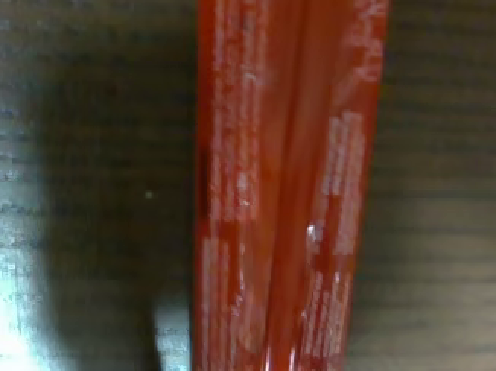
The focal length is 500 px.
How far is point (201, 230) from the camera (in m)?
0.083
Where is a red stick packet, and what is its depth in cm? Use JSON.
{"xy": [289, 53], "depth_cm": 7.4}
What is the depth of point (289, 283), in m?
0.087
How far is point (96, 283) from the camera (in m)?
0.086
